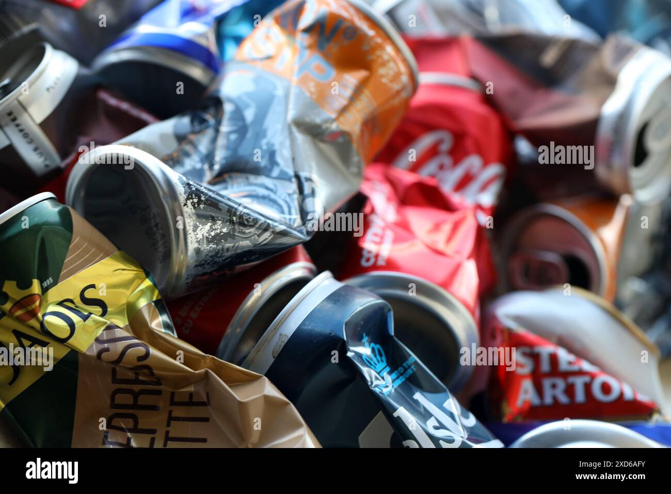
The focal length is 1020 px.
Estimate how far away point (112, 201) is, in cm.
35.2
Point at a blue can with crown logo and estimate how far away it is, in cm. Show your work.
Pixel: (358, 374)
Edges: (277, 318), (501, 445)
Apparent size = √((501 - 277)² + (445 - 318)²) = 257 px
Actual size ≈ 8.5 cm
Distance = focal length · actual size / apparent size = 1020 · 8.5 / 257 = 33.7 cm
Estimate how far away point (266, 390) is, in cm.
32.5
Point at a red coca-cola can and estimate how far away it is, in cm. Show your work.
Pixel: (422, 264)
Edges: (382, 163), (462, 385)
Apparent size = √((462 - 382)² + (385 - 163)²) = 236 px
Actual size ≈ 9.0 cm
Distance = focal length · actual size / apparent size = 1020 · 9.0 / 236 = 38.9 cm
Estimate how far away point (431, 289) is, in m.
0.370
